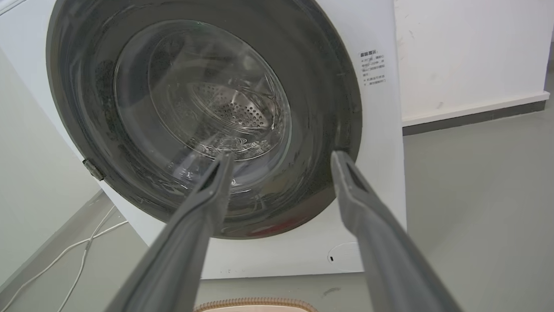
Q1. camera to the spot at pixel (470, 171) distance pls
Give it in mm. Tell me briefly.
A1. The camera is separated from the spot at pixel (470, 171) by 771 millimeters.

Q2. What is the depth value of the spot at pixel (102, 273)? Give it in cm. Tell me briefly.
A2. The distance from the camera to the spot at pixel (102, 273) is 90.7 centimeters.

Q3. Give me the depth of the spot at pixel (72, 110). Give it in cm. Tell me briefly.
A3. From where the picture was taken, the spot at pixel (72, 110) is about 41.7 centimeters away.

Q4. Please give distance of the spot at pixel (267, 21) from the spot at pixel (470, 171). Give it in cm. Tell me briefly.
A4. distance from the spot at pixel (267, 21) to the spot at pixel (470, 171) is roughly 81.4 centimeters

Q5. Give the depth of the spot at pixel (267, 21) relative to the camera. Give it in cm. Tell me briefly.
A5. The spot at pixel (267, 21) has a depth from the camera of 29.3 centimeters.

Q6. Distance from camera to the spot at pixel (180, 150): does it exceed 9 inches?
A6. Yep

